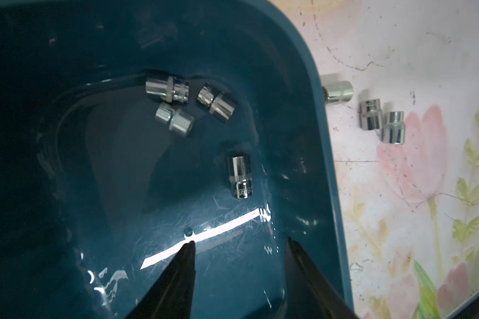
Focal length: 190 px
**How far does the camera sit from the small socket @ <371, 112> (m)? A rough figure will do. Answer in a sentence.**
From the viewpoint of this photo, the small socket @ <371, 112> is 0.17 metres away.

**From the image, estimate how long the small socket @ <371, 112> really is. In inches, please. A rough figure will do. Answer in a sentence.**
The maximum extent of the small socket @ <371, 112> is roughly 1 inch.

